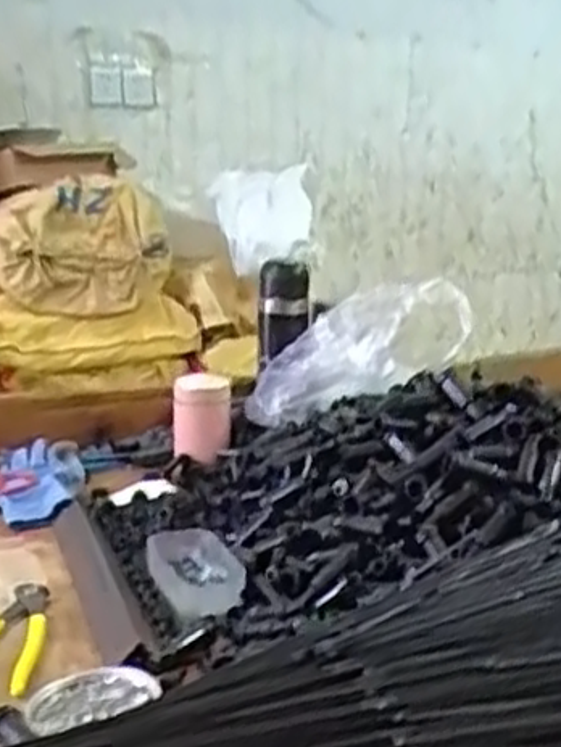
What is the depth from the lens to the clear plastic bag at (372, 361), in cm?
118.9
